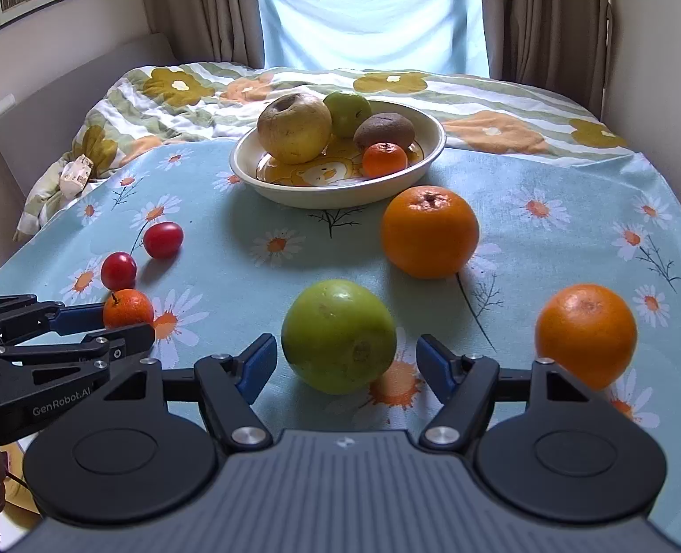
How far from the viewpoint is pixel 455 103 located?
844 mm

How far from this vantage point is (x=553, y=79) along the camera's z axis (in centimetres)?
99.9

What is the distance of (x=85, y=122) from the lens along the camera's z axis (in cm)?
85.4

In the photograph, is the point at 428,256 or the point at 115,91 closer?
the point at 428,256

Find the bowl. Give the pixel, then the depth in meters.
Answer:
[341,199], 0.232 meters

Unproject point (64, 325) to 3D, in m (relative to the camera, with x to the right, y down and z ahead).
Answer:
(-0.197, 0.038, 0.171)

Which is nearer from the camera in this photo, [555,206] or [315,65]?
[555,206]

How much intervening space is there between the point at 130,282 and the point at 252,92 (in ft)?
3.821

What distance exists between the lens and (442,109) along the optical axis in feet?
2.707

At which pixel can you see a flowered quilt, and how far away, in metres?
[186,106], 1.029 metres

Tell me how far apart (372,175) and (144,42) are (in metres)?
1.721

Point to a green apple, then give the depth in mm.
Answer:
(338, 335), 118 mm

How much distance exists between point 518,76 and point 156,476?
1.611 metres

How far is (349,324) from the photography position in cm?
11.9

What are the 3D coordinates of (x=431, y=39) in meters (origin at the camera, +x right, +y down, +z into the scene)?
(0.422, -1.098, 1.196)

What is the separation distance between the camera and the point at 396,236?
0.188 m

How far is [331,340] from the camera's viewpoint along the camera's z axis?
0.388 ft

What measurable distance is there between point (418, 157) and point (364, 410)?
0.234m

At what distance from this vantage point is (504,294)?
18.8cm

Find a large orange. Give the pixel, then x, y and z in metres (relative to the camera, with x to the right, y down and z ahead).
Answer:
(430, 232), at (0.049, -0.024, 0.176)

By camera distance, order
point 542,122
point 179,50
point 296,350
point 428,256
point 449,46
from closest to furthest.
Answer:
point 296,350
point 428,256
point 542,122
point 449,46
point 179,50
